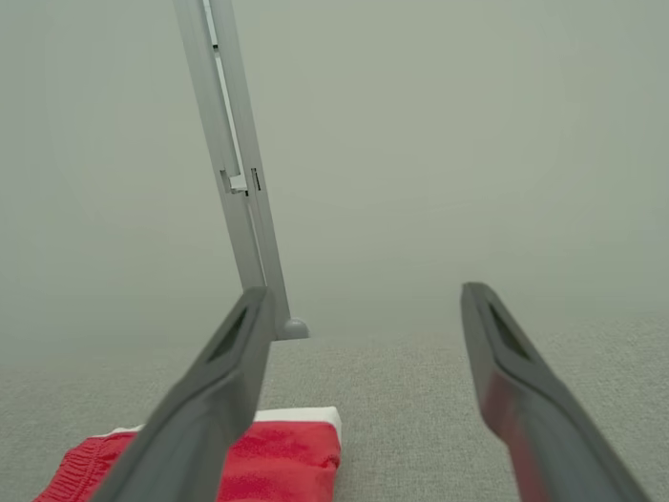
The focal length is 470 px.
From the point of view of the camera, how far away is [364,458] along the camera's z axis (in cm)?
30.2

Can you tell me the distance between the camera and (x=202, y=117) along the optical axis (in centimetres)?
70.9

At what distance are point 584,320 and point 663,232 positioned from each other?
0.36 metres

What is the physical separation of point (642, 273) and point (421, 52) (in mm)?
472

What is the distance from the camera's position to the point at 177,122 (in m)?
0.71

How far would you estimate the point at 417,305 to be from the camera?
767 millimetres

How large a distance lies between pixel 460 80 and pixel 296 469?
56.4 centimetres

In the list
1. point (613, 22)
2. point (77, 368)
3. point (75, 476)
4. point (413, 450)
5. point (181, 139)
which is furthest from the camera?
point (181, 139)

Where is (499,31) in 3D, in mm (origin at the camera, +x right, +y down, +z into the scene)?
(220, -293, 624)

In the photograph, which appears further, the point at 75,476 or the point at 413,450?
the point at 413,450

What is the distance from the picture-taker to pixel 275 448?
268mm

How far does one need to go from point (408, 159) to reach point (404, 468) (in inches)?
19.22

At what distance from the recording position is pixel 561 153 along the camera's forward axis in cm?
66.3

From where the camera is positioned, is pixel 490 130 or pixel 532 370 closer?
pixel 532 370

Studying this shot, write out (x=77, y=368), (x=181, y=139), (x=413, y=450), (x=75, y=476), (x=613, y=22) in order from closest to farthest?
(x=75, y=476)
(x=413, y=450)
(x=77, y=368)
(x=613, y=22)
(x=181, y=139)

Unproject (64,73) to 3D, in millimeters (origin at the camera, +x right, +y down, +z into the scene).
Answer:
(-400, -264, 710)

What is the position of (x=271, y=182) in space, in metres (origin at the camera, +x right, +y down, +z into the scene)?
(-0.096, -0.103, 0.728)

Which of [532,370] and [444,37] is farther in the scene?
[444,37]

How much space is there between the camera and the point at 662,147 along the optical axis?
25.36 inches

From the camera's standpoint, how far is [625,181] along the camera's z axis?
26.19 inches

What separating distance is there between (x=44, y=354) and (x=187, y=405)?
975 millimetres

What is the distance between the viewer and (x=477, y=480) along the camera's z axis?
0.27 metres

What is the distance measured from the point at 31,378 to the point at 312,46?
1.734 ft
